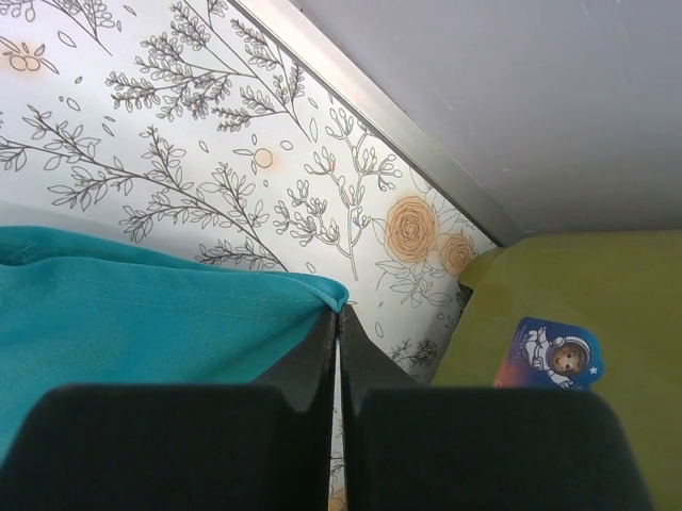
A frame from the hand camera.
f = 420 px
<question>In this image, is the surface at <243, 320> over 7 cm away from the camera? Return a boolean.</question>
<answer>true</answer>
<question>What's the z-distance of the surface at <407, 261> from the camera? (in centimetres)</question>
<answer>About 24.7 cm.</answer>
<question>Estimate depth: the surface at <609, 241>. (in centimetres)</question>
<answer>I'd say 20.4 cm.</answer>
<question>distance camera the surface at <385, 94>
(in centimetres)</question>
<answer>23.7 cm.</answer>
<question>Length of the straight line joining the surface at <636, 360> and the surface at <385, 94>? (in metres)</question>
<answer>The distance is about 0.177 m.</answer>
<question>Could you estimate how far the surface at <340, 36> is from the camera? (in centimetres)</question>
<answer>Roughly 22.2 cm.</answer>
